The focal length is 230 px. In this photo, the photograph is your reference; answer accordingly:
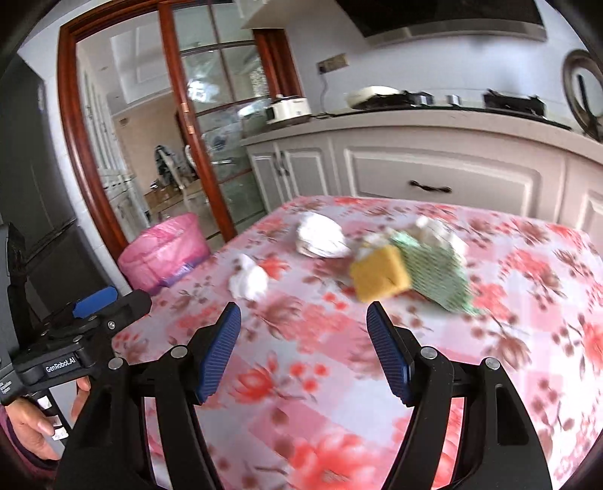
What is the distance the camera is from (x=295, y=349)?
235 millimetres

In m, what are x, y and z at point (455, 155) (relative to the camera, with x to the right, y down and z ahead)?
(0.360, -0.223, 0.434)

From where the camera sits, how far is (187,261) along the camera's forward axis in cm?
43.9

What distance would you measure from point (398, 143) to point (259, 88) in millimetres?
1326

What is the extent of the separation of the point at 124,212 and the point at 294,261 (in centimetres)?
205.9

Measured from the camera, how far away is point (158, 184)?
15.155 ft

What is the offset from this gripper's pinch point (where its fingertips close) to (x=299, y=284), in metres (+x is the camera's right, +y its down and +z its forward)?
(-0.008, 0.013, 0.197)

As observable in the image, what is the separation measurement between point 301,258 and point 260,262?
74 millimetres

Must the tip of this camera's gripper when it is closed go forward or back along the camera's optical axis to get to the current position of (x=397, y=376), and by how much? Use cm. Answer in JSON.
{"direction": "back", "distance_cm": 5.9}

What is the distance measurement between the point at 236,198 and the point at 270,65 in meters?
1.034

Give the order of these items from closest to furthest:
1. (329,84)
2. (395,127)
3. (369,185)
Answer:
(395,127)
(369,185)
(329,84)

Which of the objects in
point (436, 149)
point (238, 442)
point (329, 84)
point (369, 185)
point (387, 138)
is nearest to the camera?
point (238, 442)

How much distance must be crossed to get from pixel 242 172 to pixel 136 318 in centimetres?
154.8

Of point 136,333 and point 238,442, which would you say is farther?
point 136,333

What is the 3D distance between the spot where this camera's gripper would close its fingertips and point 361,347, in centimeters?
12.2

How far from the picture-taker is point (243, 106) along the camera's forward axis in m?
1.353

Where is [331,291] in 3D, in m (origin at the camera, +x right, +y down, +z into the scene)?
(0.035, 0.056, 0.299)

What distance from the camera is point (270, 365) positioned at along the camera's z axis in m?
0.225

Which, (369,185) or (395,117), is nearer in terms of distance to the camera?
(395,117)

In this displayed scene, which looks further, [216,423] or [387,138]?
[387,138]

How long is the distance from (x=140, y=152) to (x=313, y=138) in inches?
209.77

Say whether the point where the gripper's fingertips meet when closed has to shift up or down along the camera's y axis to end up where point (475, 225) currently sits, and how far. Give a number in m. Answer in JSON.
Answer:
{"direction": "up", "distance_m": 0.080}

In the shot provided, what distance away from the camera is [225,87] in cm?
122.0

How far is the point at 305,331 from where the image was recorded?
254mm

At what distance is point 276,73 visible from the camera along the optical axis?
1329mm

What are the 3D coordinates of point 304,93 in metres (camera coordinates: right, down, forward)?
(0.003, -1.115, 1.395)

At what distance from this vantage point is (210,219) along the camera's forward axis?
2.670 m
